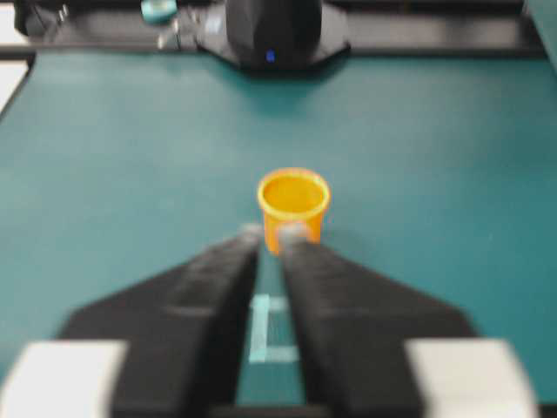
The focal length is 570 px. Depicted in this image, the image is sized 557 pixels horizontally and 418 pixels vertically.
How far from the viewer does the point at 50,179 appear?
56.5 cm

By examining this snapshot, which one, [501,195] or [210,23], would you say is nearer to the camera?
[501,195]

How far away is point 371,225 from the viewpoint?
0.516m

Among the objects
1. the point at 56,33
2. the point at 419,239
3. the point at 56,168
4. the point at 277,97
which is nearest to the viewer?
the point at 419,239

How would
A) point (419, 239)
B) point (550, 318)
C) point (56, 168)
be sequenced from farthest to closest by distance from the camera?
point (56, 168)
point (419, 239)
point (550, 318)

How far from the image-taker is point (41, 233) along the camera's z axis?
51.0 centimetres

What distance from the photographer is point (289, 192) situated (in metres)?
0.486

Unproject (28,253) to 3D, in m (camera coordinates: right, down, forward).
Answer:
(-0.215, 0.033, 0.493)

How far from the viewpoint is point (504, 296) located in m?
0.454

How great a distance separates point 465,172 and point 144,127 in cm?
34.7

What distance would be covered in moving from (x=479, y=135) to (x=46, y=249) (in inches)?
17.97

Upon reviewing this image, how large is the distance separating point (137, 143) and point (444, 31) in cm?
44.9

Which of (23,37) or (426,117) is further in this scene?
(23,37)

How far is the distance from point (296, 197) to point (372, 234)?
0.079 meters

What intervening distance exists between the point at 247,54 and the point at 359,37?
15.9cm

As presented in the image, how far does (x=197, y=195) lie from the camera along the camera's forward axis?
548mm

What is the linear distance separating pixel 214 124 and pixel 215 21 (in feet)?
0.713

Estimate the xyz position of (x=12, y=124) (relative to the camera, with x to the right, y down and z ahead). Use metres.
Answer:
(-0.295, -0.103, 0.635)

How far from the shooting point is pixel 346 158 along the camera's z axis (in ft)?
1.924

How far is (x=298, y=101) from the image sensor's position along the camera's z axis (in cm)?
67.0

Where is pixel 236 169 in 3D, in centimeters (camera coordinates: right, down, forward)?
(-3.9, -4.8, 57.7)

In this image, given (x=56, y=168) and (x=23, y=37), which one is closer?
(x=56, y=168)

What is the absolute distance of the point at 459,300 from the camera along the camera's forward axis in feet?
1.489
